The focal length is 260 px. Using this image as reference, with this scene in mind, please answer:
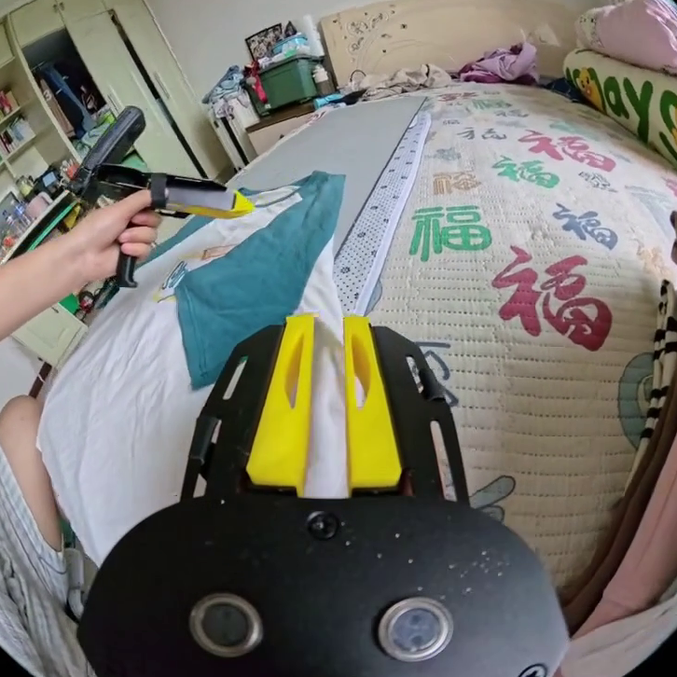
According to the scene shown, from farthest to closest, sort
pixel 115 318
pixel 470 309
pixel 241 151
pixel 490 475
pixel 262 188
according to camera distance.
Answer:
pixel 241 151
pixel 262 188
pixel 115 318
pixel 470 309
pixel 490 475

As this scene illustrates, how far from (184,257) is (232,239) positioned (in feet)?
0.431

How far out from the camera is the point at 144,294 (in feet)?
1.485

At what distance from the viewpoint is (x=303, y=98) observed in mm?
1537

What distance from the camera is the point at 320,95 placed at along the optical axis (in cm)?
154.1

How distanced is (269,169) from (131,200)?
625 millimetres

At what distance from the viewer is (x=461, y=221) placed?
326 millimetres

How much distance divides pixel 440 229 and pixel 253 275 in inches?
10.58

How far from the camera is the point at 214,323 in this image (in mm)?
321

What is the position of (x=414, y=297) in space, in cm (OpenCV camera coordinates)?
(8.3, -4.5, 28.0)

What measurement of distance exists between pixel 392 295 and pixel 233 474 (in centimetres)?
26.0

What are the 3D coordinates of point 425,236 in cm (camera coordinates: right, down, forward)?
(11.9, -13.7, 33.1)

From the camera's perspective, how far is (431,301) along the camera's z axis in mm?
270

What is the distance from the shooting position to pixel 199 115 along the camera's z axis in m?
2.004

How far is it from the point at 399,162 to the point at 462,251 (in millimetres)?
314

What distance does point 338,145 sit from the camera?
64.1 centimetres

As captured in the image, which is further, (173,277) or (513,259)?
(173,277)

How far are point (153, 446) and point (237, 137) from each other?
2.477 m

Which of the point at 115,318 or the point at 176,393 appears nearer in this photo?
the point at 176,393

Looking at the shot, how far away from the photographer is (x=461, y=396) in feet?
0.678

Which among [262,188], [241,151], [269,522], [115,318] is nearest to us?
[269,522]

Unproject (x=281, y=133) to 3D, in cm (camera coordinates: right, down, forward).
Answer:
(-41.6, -150.6, 156.9)
